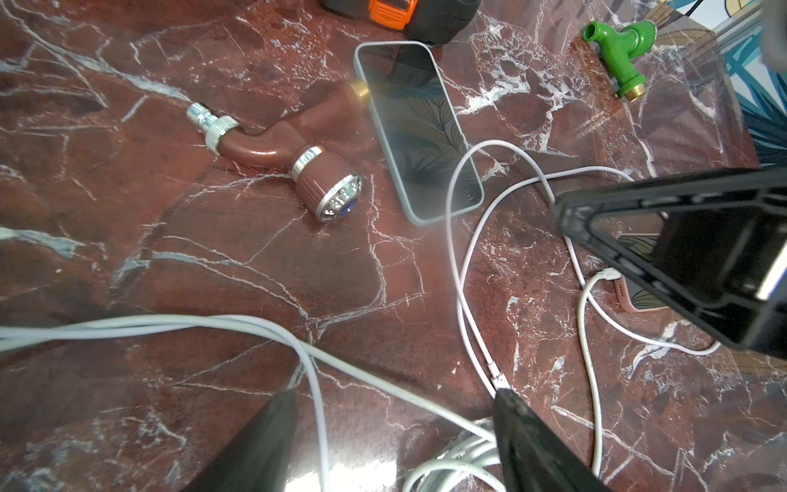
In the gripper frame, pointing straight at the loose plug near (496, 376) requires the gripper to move down.
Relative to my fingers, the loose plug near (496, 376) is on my right.
